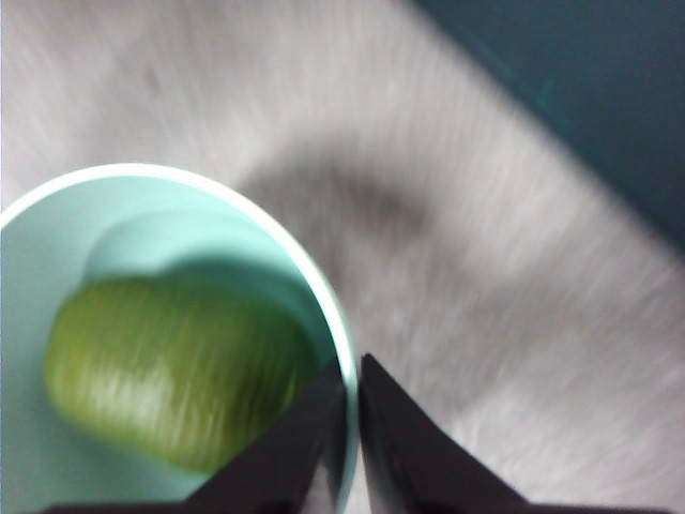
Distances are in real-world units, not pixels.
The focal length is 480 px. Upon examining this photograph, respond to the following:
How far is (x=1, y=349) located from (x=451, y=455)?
129 mm

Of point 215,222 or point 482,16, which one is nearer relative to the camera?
point 215,222

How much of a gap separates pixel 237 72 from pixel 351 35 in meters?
0.046

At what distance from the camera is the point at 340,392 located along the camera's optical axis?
0.332 ft

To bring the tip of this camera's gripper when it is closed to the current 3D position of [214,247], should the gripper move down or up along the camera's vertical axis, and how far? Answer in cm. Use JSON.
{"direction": "up", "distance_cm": 3.2}

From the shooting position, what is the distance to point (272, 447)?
0.080 meters

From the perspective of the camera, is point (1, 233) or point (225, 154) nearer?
point (1, 233)

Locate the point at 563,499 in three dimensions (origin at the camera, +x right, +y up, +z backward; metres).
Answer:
(0.074, -0.085, -0.169)

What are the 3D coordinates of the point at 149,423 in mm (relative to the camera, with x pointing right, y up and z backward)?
(-48, -40, -115)

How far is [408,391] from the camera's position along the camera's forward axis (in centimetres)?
17.9

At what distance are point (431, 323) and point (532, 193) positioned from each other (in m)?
0.058

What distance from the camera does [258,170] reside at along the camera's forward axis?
0.186 meters

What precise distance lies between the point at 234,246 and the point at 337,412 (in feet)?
0.227

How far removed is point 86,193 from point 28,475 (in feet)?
0.284

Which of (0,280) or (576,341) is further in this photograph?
(576,341)

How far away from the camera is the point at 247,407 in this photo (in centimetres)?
12.2

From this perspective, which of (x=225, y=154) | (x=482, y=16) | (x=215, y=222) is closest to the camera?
(x=215, y=222)

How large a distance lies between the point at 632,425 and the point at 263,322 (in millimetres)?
128

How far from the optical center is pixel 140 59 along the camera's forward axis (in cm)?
19.4

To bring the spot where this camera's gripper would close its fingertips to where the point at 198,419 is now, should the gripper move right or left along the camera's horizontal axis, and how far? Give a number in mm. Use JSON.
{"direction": "left", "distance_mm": 38}

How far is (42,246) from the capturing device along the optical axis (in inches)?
5.10

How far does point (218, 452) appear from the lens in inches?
4.67

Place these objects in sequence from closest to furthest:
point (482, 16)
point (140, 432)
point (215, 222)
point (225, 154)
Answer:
1. point (140, 432)
2. point (215, 222)
3. point (482, 16)
4. point (225, 154)

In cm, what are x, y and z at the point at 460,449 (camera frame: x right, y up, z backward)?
(1.8, -3.2, -7.9)

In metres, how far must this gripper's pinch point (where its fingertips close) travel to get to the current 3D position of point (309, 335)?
0.027

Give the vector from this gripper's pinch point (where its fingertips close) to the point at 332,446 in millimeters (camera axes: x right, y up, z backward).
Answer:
(-5, -7, 30)

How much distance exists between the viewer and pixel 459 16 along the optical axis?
0.163 meters
